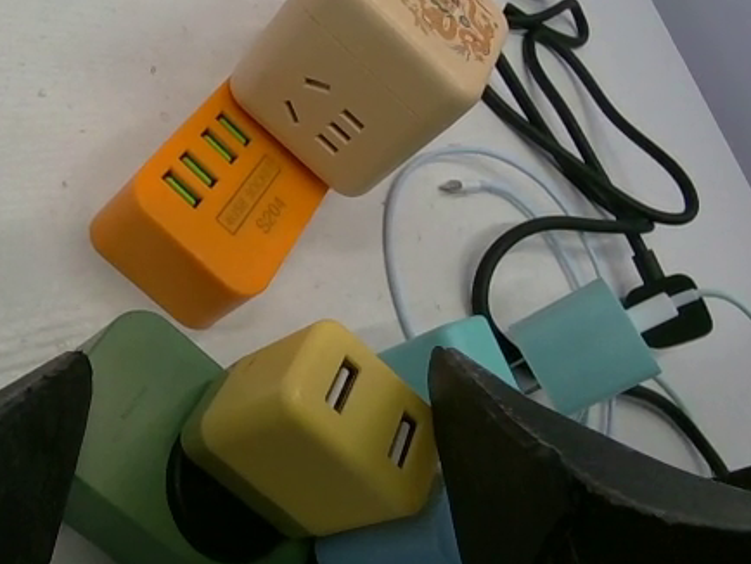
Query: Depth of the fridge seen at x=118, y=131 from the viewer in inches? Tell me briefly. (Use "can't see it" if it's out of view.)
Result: can't see it
Query: Find a yellow USB plug. Give the pixel, then the depth in inches. (Use "can't see it" if it's out of view.)
Result: x=310, y=423, 4.9 inches
Query: Point to the beige cube, then give the depth in inches. (Use "can't see it" if it's out of view.)
Result: x=371, y=51, 7.0 inches
